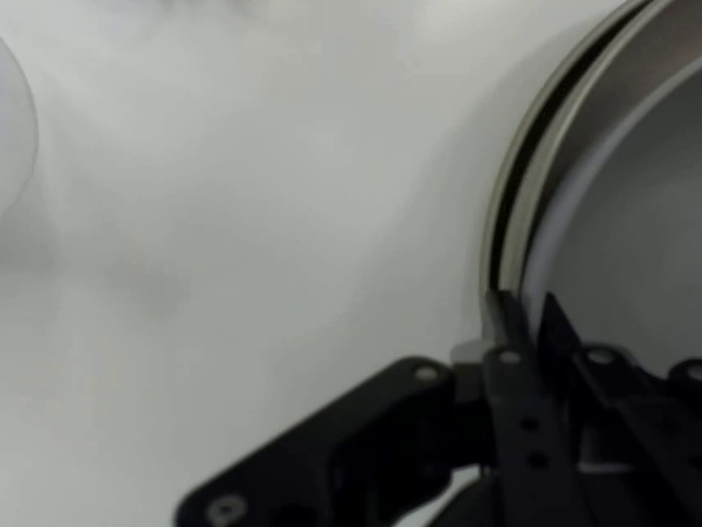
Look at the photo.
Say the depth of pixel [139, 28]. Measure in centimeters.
21.6cm
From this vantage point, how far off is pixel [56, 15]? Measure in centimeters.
21.4cm
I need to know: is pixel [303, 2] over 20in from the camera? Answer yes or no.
no
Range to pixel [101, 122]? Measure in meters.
0.222m
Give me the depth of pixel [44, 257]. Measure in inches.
9.1in
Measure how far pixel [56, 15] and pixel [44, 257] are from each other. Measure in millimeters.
84mm
